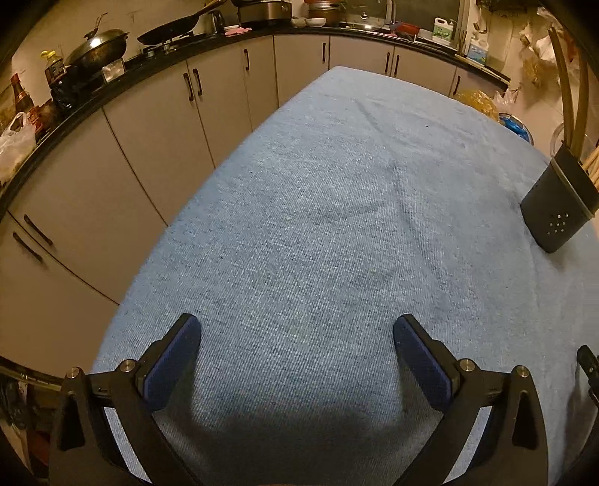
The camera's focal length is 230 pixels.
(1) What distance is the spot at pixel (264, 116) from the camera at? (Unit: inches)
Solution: 51.7 in.
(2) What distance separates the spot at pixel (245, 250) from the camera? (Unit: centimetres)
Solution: 13.4 cm.
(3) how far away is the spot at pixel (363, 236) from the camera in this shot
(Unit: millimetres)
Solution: 140 mm.
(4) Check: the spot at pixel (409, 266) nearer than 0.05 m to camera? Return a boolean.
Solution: False
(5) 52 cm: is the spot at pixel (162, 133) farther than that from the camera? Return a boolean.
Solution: True
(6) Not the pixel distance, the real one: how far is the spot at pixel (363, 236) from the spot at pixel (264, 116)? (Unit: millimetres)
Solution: 1477 mm.
